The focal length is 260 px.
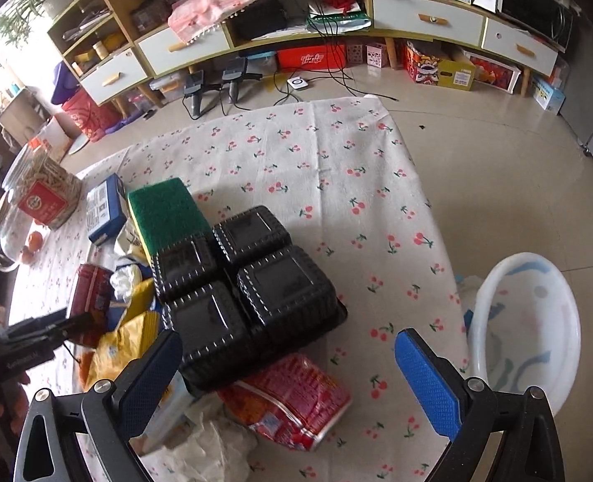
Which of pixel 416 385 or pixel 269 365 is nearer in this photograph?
pixel 416 385

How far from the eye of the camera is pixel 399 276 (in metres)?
0.196

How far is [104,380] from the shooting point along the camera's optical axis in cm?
5.9

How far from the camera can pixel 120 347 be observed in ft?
0.530

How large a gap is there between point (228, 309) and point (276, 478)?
0.145m

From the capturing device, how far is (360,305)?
0.617 ft

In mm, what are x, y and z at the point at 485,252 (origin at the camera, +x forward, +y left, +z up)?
(490, -452, -18)

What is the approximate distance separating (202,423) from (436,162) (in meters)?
0.752

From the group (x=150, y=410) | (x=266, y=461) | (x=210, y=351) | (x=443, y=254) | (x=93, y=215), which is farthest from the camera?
(x=93, y=215)

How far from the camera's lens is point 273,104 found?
0.831 metres

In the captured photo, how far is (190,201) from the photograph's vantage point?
225 mm

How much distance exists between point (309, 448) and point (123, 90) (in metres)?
1.384

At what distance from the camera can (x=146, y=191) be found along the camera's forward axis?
0.221 m

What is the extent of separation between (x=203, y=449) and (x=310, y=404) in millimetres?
78

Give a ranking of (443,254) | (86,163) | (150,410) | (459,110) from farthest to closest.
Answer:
1. (86,163)
2. (459,110)
3. (443,254)
4. (150,410)

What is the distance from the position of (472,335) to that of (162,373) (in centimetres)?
21.9

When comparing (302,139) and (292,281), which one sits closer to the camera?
(292,281)

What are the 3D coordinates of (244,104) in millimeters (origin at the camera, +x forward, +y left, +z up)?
(865, 192, 525)

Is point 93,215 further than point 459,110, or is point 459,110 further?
point 459,110

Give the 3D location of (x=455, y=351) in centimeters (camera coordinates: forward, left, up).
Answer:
(16.2, -12.8, -8.6)

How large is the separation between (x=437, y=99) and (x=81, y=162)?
1766 millimetres

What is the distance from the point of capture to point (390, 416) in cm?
14.7

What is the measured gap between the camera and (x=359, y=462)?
0.434 feet
